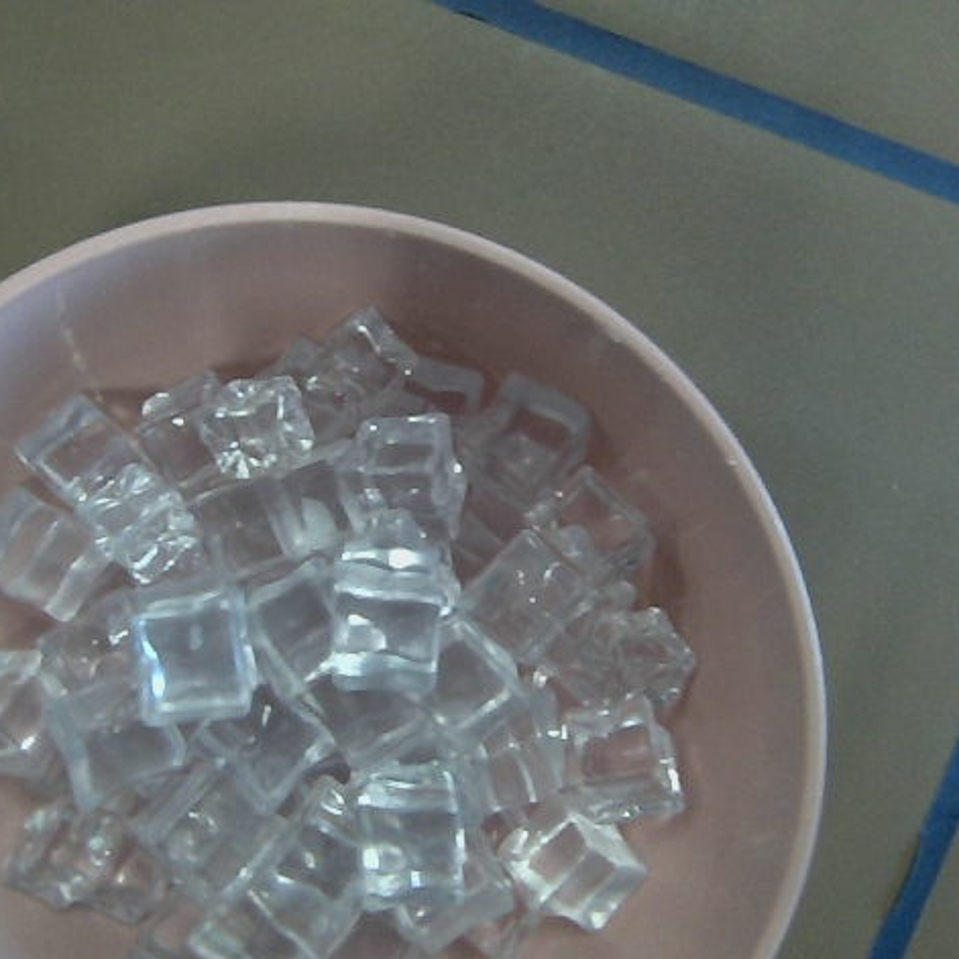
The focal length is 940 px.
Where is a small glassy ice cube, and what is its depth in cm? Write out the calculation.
Location: (35, 550)
Endpoints: (8, 595), (71, 515)
Size in pixels = √((71 − 8)² + (595 − 515)²) = 102 px
Actual size ≈ 2.4 cm
Depth = focal length × actual size / size in pixels = 940 × 2.4 / 102 = 22.1 cm
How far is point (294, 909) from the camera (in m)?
0.221
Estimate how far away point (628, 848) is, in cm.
22.6
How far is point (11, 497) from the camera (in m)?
0.223
